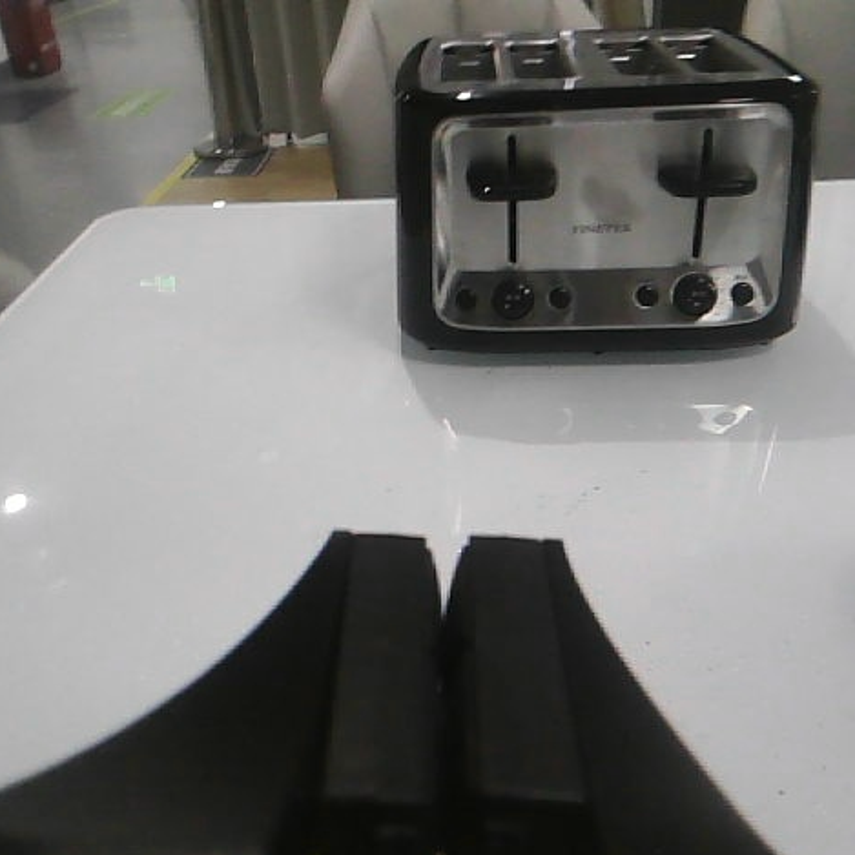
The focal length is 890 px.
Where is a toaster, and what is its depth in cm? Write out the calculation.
Pixel: (606, 183)
Opposite edges: (398, 190), (808, 190)
Size in pixels = 808 − 398 = 410 px
True size ≈ 24.8 cm
Depth = focal length × true size / size in pixels = 890 × 24.8 / 410 = 53.8 cm
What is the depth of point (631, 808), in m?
0.07
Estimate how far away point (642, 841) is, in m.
0.07
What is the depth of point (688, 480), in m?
0.48
